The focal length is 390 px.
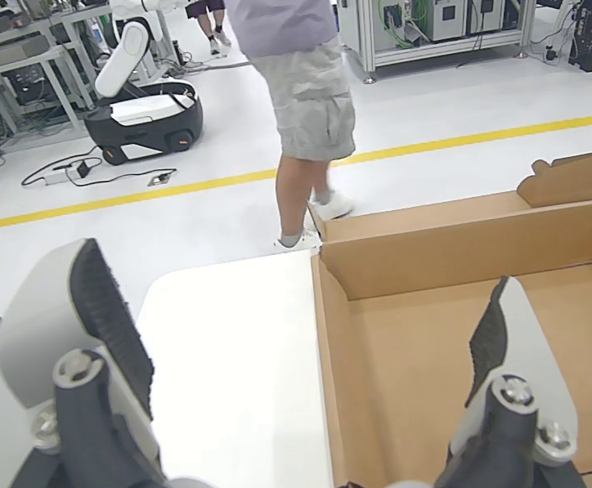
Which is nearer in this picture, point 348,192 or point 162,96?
point 348,192

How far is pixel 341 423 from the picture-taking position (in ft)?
0.777

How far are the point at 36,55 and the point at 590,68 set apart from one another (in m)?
3.885

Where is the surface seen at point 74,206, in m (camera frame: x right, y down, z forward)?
(-1.271, -0.216, 2.223)

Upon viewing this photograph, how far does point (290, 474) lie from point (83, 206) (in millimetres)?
2285

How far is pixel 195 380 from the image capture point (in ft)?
1.224

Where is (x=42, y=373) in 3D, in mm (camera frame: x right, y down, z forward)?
(-53, 27, 79)

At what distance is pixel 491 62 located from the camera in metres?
2.792

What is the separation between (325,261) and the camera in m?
0.391

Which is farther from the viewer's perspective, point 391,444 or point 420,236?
point 420,236

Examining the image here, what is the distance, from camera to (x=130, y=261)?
1.722m

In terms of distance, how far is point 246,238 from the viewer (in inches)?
66.96

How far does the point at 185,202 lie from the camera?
2.017 metres

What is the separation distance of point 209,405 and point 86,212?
2118 millimetres

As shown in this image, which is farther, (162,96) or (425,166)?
(162,96)

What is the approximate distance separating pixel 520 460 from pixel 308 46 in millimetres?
1087

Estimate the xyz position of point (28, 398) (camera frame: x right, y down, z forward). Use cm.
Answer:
(-5.7, 3.2, 7.9)

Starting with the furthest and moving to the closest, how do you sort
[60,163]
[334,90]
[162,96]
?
[60,163] → [162,96] → [334,90]

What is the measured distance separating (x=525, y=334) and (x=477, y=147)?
210.2 cm

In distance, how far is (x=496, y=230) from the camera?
376 millimetres

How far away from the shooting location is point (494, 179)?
5.679ft

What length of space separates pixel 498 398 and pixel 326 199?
162.9cm

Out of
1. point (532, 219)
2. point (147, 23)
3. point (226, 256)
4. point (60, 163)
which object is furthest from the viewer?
point (60, 163)
